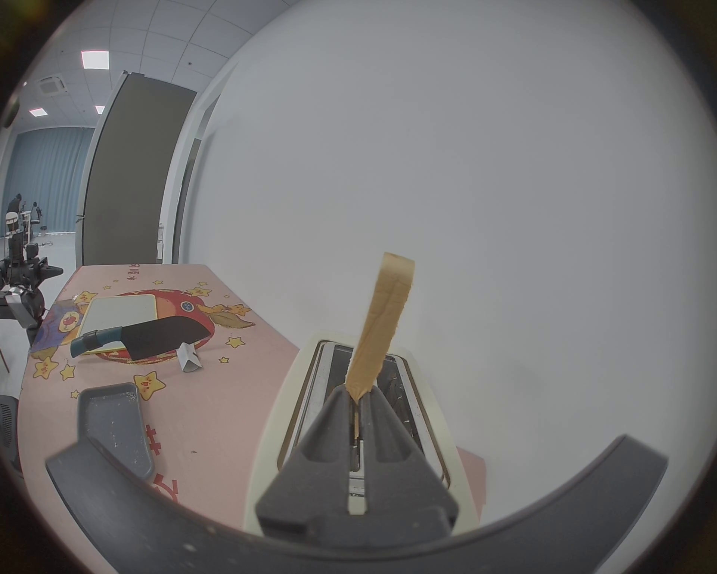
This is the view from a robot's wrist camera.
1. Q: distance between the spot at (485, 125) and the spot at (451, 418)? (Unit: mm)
About 459 millimetres
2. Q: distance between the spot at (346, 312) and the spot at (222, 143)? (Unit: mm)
About 1100 millimetres
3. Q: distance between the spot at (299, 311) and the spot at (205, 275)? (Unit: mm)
About 556 millimetres
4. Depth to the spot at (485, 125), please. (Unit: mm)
About 205 millimetres
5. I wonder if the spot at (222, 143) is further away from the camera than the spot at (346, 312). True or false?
True
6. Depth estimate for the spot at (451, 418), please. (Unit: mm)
About 255 millimetres
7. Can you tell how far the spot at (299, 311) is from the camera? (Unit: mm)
About 419 millimetres
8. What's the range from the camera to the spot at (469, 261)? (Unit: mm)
About 238 millimetres
